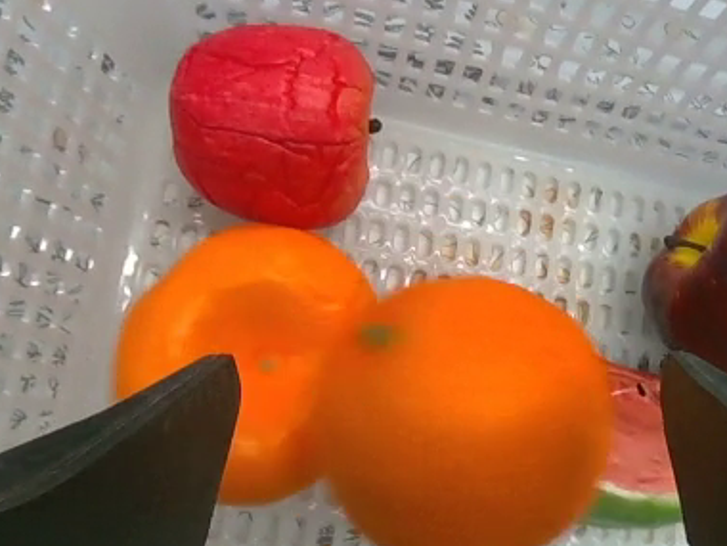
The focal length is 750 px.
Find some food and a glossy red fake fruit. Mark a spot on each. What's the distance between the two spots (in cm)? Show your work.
Food: at (259, 295), depth ≈ 21.6 cm
Glossy red fake fruit: at (268, 100), depth ≈ 21.6 cm
Gap in the image plane ≈ 5.6 cm
Depth gap = 21.6 − 21.6 = 0.0 cm
Straight-line distance = √(gap in the image plane² + depth gap²) = √(5.6² + 0.0²) = 5.6 cm
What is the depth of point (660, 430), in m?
0.257
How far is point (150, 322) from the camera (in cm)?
20.7
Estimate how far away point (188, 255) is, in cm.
21.8
